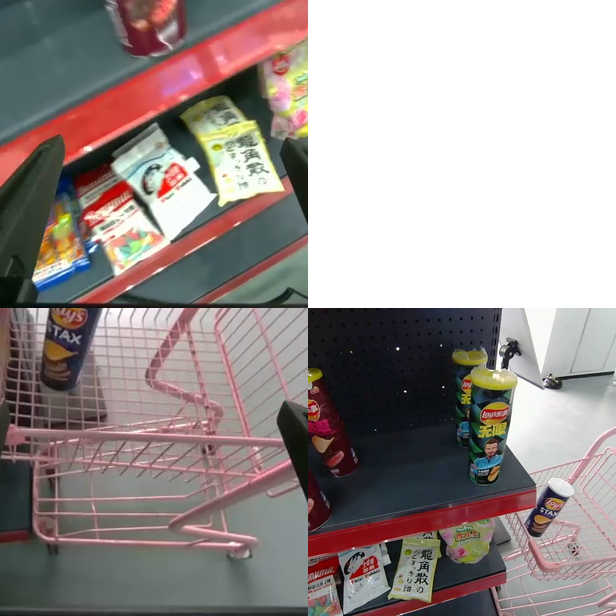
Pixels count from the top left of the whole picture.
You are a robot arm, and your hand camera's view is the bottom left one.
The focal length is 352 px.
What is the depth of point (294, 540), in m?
1.124
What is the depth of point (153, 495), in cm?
112.3
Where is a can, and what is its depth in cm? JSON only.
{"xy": [65, 322], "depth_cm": 43.2}
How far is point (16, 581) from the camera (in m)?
0.972
